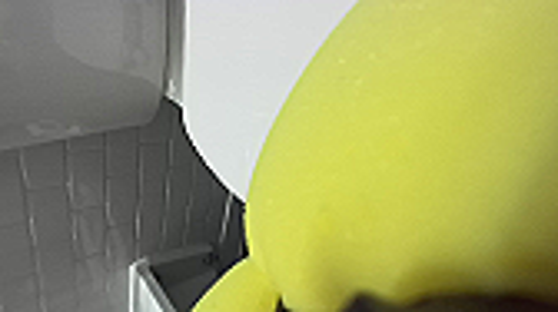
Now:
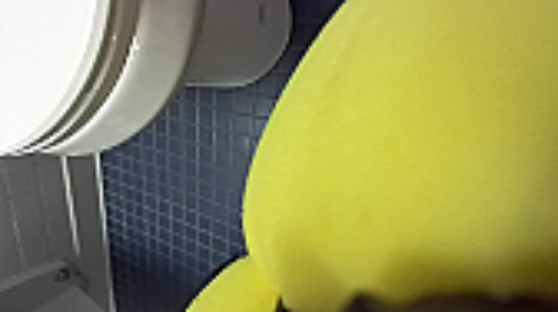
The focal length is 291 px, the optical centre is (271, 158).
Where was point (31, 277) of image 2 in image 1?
[188, 254]
